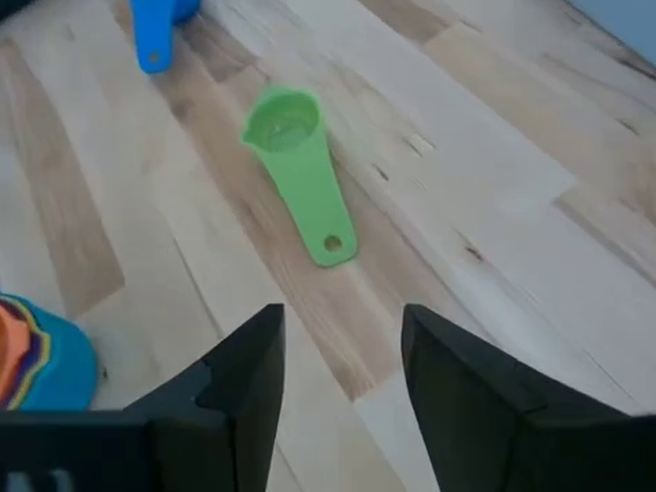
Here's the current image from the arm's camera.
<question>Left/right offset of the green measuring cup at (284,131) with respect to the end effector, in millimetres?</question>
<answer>23mm left</answer>
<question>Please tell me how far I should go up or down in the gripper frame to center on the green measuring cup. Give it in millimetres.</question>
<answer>24mm up</answer>
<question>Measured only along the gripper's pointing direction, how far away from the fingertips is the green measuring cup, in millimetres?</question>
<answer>219mm</answer>
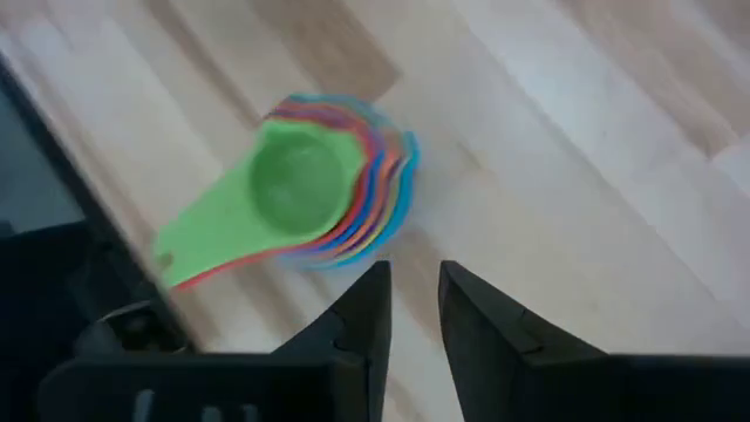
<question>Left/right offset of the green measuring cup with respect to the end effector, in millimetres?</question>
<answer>60mm left</answer>
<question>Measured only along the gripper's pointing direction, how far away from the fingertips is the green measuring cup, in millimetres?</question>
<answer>74mm</answer>
